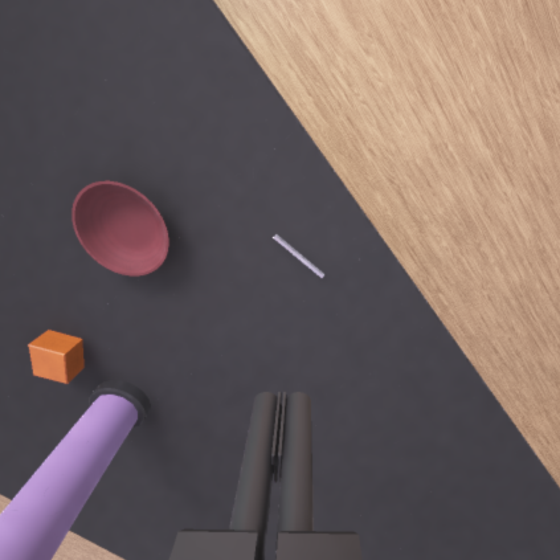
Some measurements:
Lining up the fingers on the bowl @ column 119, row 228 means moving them 20.7cm left and 0.5cm up.
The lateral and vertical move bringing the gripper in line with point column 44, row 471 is 29.2cm left and 24.9cm down.
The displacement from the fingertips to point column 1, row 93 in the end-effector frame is 29.3cm left, 13.8cm up and 26.1cm forward.
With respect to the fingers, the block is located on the left.
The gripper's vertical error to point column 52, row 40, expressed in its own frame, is 17.8cm up.
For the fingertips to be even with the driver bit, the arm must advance 24.3cm.
